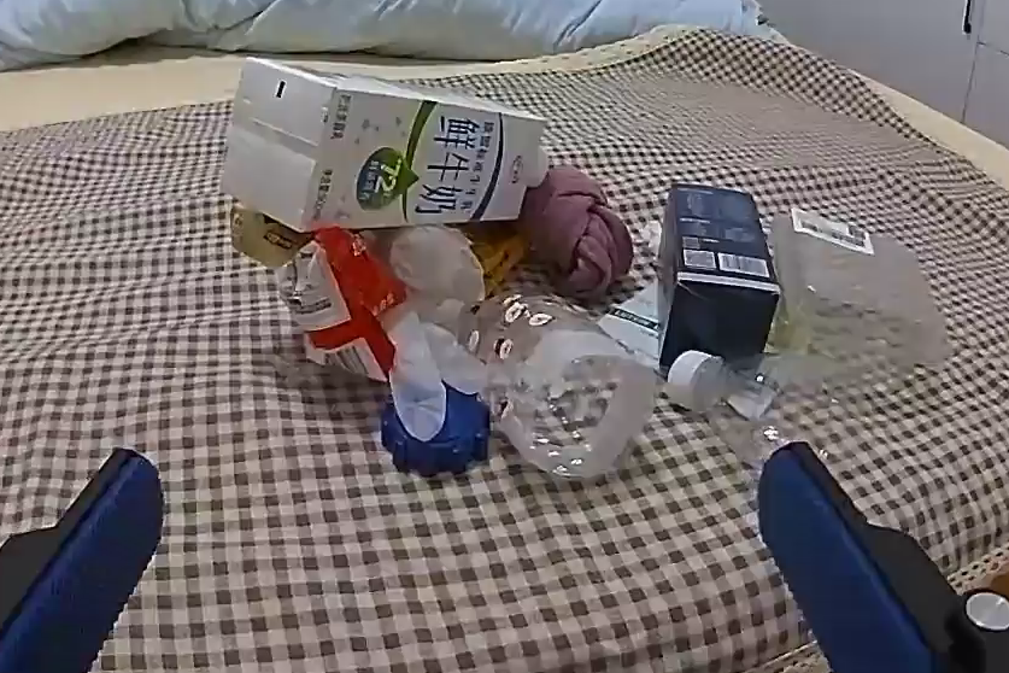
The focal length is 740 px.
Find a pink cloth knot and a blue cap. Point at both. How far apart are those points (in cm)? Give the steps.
Pink cloth knot: pixel (581, 228), depth ≈ 49.1 cm
Blue cap: pixel (433, 433), depth ≈ 34.0 cm
Difference across the image ≈ 13.8 cm
Depth difference = 49.1 − 34.0 = 15.1 cm
Distance = √(difference across the image² + depth difference²) = √(13.8² + 15.1²) = 20.5 cm
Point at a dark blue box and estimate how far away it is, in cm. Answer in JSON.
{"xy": [716, 270], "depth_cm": 39.9}
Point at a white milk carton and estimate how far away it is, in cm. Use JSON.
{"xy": [382, 162], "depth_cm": 37.7}
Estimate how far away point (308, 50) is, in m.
1.088
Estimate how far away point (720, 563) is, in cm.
29.6
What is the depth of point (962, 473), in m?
0.345
